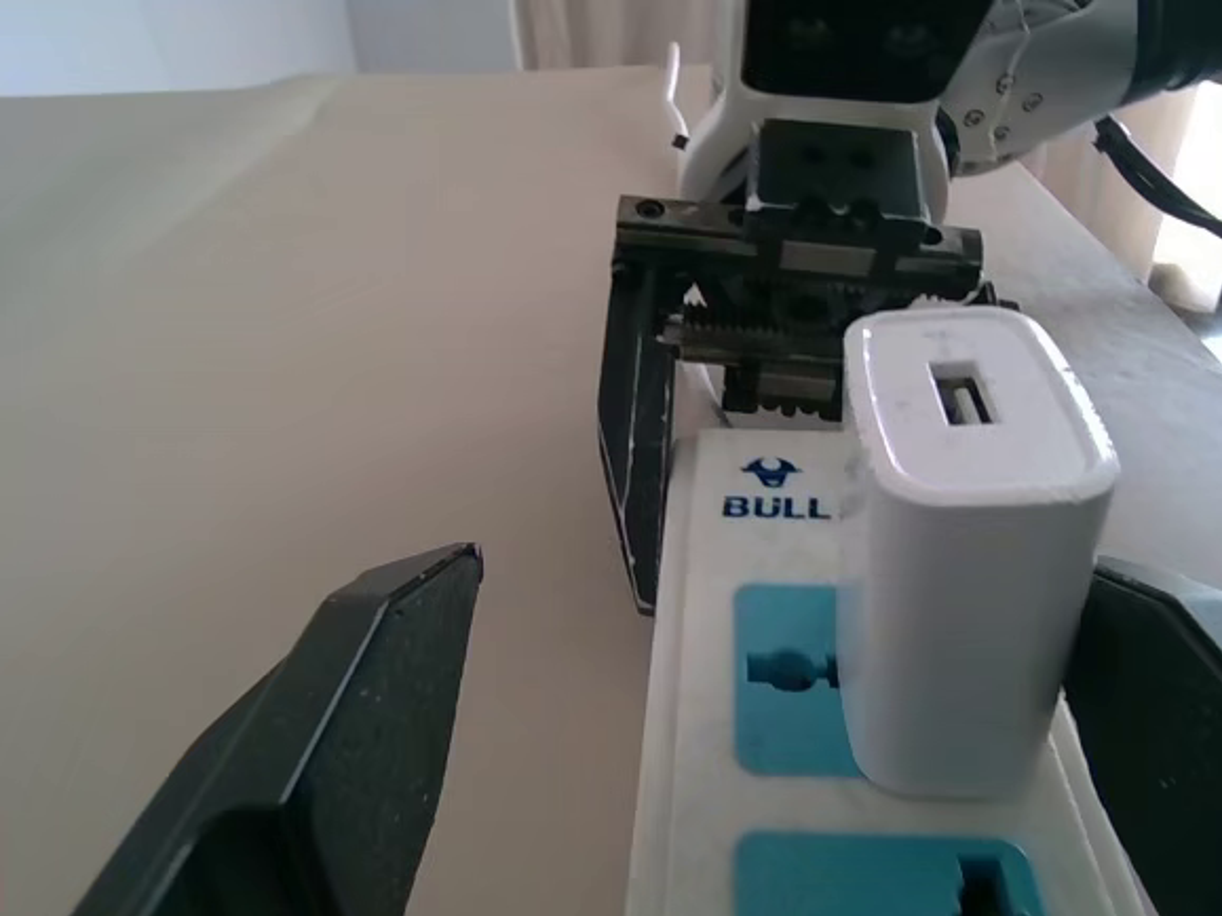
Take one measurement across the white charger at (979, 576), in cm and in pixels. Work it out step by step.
Real size ≈ 5.9 cm
Endpoints: (976, 797), (983, 307)
Size in the image = √((983 - 976)² + (797 - 307)²) = 490 px
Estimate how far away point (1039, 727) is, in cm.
9.1
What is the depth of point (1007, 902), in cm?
8.6
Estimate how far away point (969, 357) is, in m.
0.096
